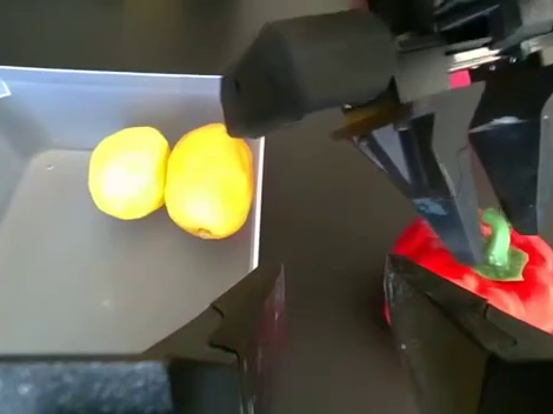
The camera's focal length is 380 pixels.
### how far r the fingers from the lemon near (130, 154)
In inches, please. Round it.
About 7 in.

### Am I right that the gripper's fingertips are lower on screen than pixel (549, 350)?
No.

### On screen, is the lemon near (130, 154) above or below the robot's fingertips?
Above.

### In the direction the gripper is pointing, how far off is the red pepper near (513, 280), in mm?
About 50 mm.

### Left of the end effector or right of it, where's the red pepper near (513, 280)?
Right.

